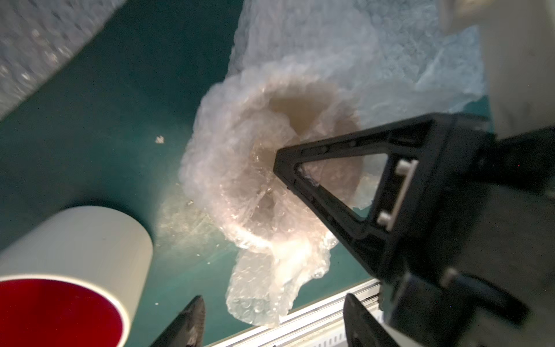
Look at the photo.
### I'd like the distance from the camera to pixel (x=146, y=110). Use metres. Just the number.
0.153

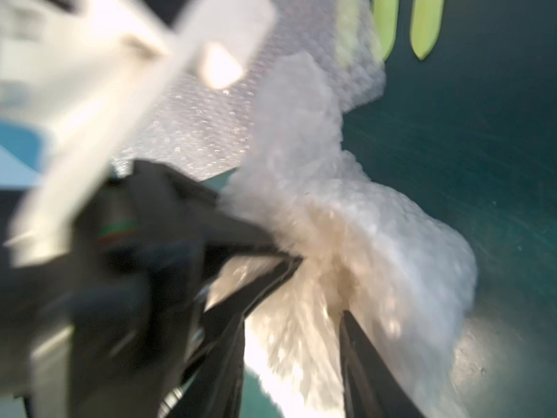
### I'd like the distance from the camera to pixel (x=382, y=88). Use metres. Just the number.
0.163

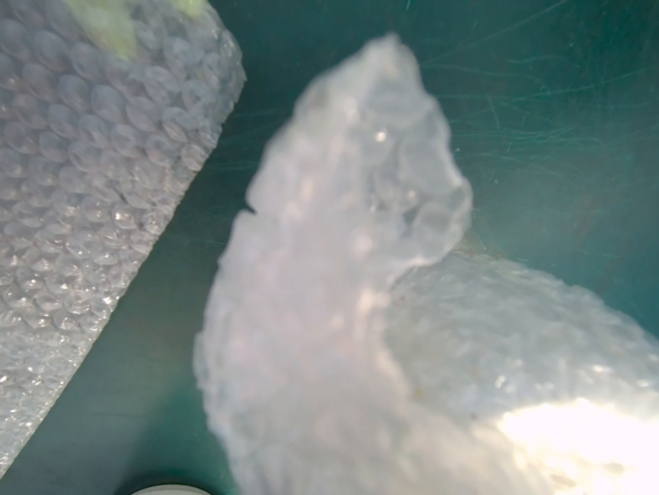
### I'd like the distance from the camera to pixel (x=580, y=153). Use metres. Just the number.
0.134

